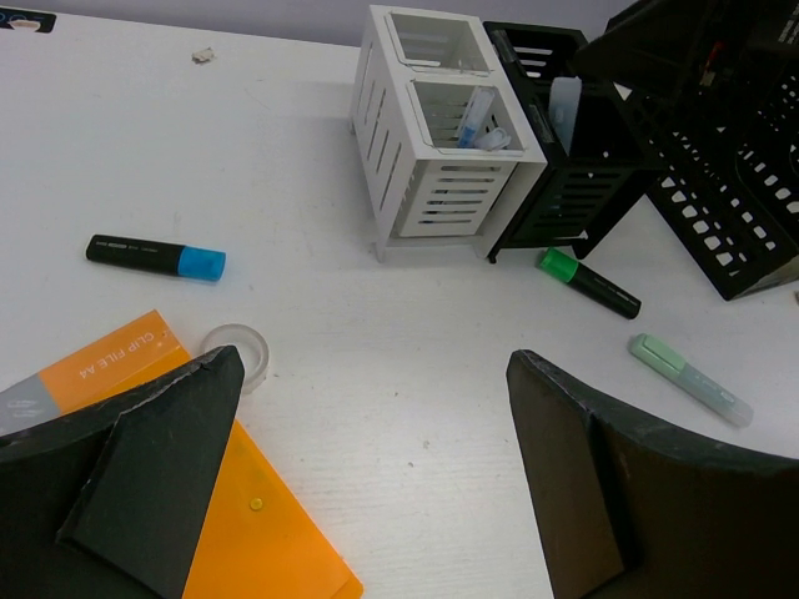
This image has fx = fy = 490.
Sharing only one half of the picture, right or left, which half would mostly show the orange folder?
left
Is there more horizontal room between the orange folder and the right edge of the photo than between it and the left edge?
yes
